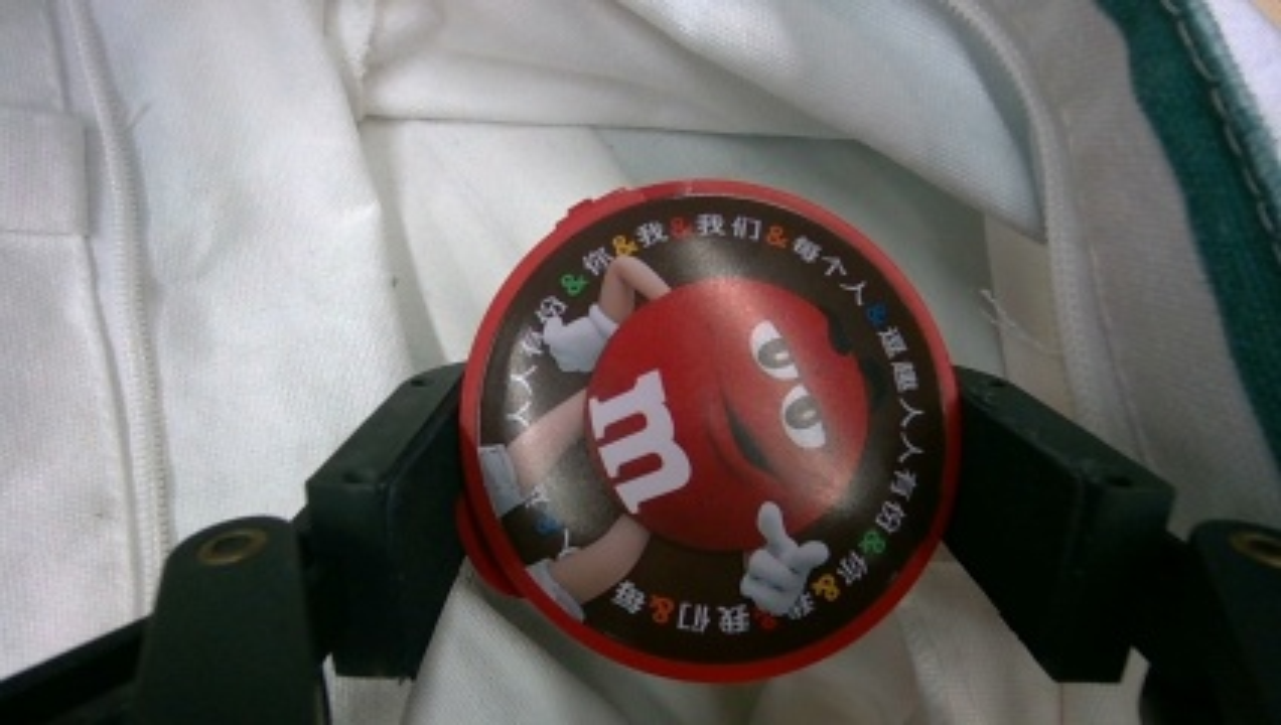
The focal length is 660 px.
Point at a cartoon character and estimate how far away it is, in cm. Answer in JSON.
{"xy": [717, 412], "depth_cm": 8.0}
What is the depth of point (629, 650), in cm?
7.7
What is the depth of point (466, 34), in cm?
15.0
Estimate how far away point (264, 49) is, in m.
0.142
